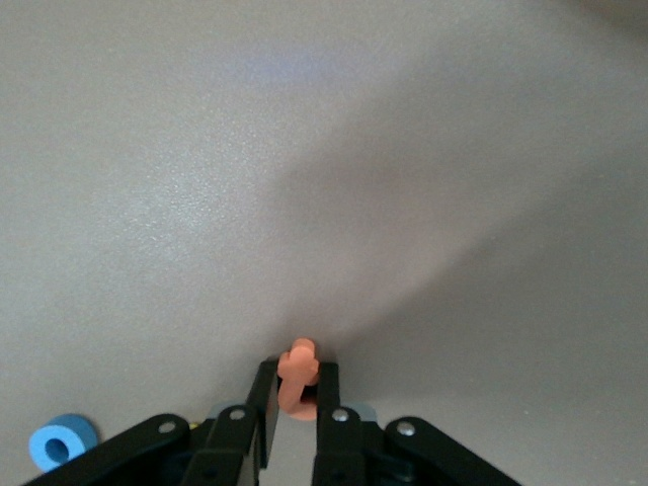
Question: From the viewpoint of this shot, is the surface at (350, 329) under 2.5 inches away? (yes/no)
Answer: No.

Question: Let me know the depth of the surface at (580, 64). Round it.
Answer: Around 5 inches.

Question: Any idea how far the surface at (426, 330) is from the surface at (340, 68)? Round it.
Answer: Around 4 inches.

